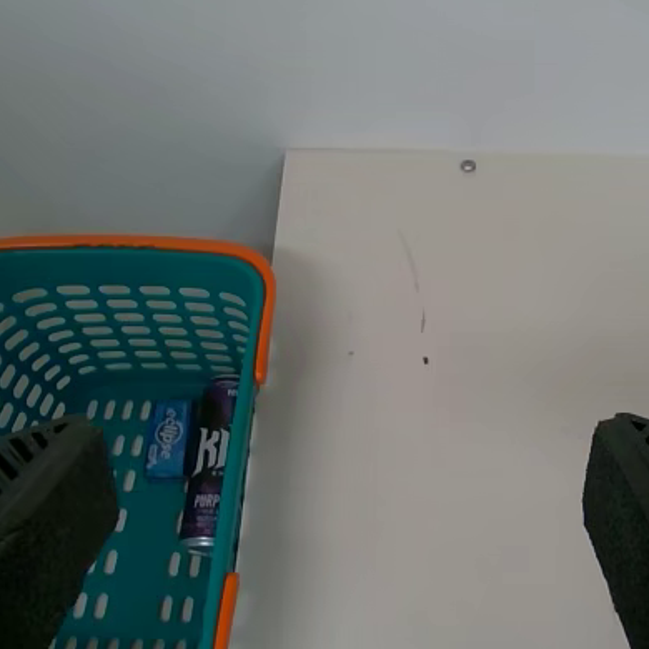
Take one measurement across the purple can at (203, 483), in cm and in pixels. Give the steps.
Real size ≈ 15.6 cm
Opposite edges: (193, 553), (220, 379)
Apparent size = sqrt((220 - 193)^2 + (553 - 379)^2) = 176 px
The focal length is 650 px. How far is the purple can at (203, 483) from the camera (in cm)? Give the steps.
Depth = focal length * real size / apparent size = 650 * 15.6 / 176 = 57.6 cm
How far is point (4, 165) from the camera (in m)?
0.61
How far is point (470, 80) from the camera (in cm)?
53.8
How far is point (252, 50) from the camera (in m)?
0.51
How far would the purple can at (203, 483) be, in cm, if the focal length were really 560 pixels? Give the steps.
Depth = focal length * real size / apparent size = 560 * 15.6 / 176 = 49.6 cm
